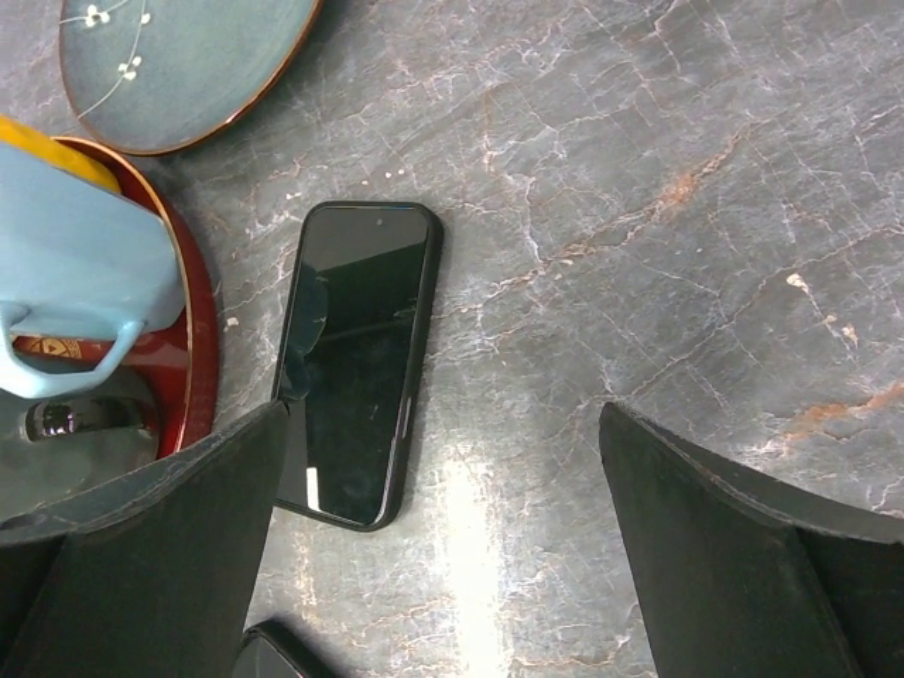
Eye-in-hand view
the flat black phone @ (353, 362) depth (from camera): 25.7 centimetres
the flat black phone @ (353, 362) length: 15.0 centimetres
